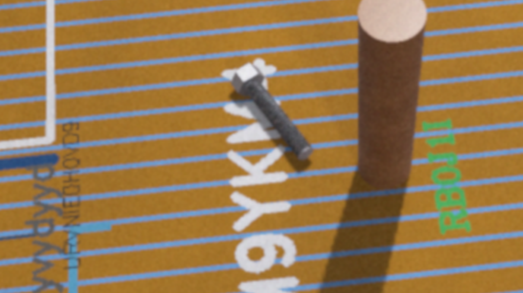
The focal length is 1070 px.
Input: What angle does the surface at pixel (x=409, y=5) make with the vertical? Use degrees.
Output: 90
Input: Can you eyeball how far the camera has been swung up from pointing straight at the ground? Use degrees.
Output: 29
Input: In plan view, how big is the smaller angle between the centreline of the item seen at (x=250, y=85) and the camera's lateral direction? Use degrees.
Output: 57
